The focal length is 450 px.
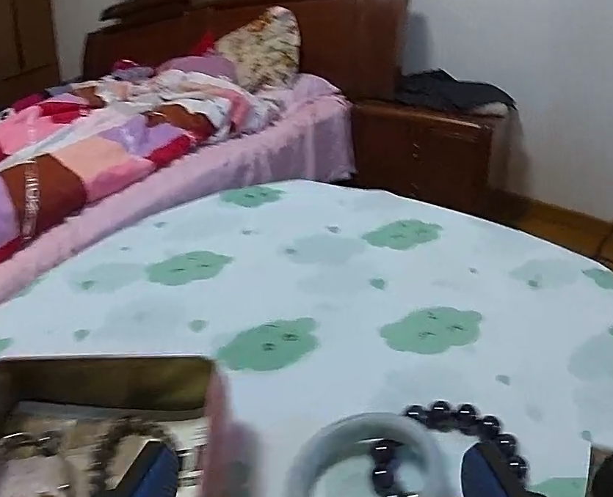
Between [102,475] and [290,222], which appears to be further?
[290,222]

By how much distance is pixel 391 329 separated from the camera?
289mm

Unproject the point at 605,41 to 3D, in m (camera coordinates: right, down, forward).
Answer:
(1.095, -0.845, 1.305)

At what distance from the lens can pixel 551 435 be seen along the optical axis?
0.660 feet

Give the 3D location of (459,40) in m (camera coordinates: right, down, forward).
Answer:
(0.601, -0.867, 1.625)

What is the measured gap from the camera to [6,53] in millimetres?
2514

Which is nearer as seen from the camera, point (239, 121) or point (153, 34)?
point (239, 121)

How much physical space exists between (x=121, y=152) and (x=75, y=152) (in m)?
0.116

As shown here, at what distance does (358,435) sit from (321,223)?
238mm

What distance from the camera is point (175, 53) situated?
6.764ft

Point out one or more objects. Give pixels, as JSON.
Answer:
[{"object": "pale jade bangle", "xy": [363, 493]}]

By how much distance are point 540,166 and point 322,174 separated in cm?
91.8

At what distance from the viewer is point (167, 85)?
142.8cm

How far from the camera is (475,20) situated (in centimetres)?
155.1

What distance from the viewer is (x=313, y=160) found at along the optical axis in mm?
1476

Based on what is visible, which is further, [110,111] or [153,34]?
[153,34]

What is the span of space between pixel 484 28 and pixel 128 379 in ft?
5.980

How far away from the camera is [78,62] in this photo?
2.886 meters
